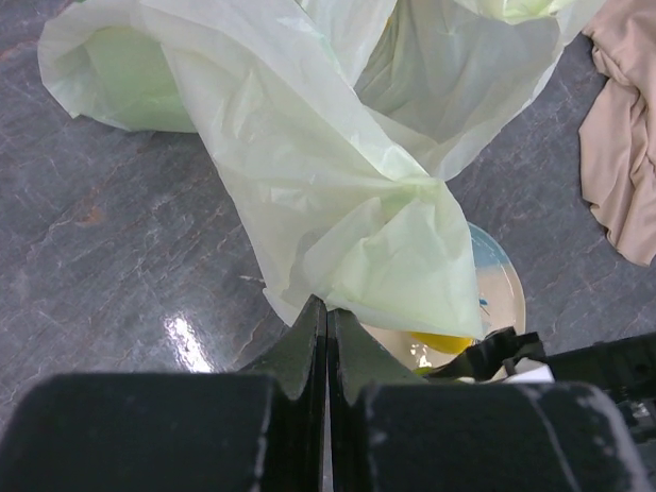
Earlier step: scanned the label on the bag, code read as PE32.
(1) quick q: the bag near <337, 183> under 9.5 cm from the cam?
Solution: nope
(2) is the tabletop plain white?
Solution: no, it's dark grey
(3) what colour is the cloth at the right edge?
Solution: The cloth is a pinkish beige.
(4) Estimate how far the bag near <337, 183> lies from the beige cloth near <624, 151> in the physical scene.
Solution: The distance separating the beige cloth near <624, 151> and the bag near <337, 183> is roughly 48.2 cm.
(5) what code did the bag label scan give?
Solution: PE32
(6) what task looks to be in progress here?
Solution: moving items between a bag and a plate
